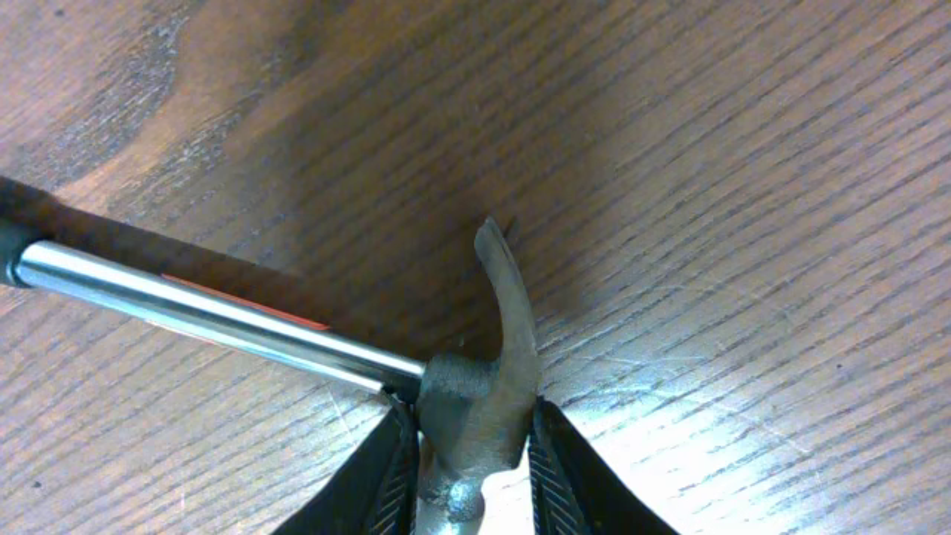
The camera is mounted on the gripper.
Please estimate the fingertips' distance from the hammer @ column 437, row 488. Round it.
1cm
